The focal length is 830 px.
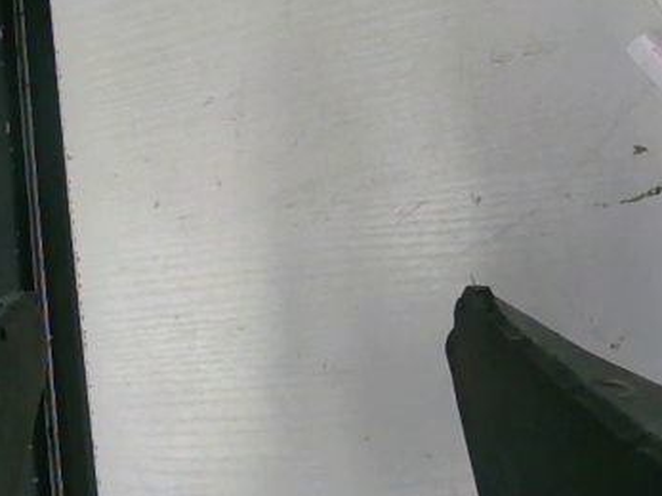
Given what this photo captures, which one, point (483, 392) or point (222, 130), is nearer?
point (483, 392)

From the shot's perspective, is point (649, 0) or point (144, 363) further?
point (144, 363)

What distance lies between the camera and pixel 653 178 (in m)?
0.313

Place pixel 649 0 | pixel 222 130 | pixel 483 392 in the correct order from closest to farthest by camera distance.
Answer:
pixel 483 392 → pixel 649 0 → pixel 222 130

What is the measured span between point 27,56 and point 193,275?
12.9cm

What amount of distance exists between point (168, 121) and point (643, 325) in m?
0.204

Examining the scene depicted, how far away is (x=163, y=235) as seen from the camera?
13.71 inches

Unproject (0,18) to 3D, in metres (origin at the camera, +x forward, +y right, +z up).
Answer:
(0.365, -0.154, 0.107)

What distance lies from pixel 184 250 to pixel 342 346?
0.078m

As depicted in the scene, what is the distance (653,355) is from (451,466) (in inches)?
3.33

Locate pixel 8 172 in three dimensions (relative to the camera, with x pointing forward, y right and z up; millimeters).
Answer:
(363, -148, 34)

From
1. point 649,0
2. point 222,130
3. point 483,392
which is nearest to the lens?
point 483,392

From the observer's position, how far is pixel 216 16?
345 mm

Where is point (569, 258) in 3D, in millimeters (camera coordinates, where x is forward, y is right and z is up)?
(318, 88, -4)

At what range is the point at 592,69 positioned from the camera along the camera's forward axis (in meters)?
0.317

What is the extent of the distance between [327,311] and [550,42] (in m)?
0.135

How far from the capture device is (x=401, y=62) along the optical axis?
1.085 ft

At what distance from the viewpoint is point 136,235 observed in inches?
13.81

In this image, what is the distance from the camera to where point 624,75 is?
0.315 metres

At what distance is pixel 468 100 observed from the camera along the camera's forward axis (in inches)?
12.82

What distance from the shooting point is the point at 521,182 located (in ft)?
1.054

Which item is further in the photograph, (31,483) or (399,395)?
(31,483)

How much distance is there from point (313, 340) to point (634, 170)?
0.137 m
